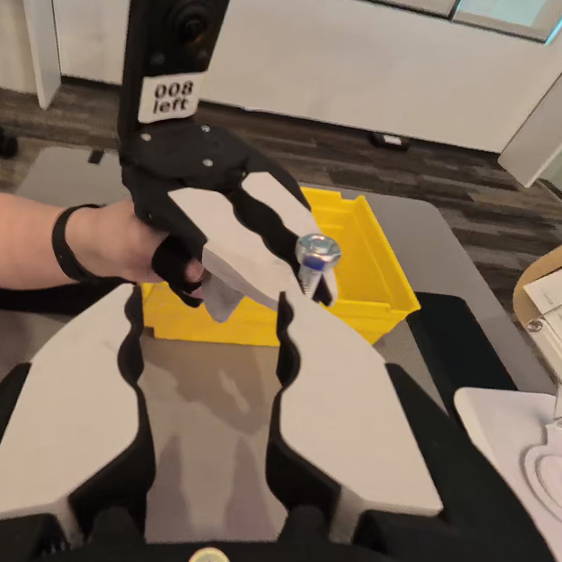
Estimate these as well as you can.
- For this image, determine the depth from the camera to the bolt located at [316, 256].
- around 0.16 m
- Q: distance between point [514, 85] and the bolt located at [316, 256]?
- around 3.58 m
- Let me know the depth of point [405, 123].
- around 3.16 m
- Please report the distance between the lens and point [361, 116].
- around 3.05 m
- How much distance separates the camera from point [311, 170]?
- around 2.51 m
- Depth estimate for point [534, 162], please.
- around 3.17 m
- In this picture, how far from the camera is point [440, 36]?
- around 2.79 m
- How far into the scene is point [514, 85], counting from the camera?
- around 3.10 m
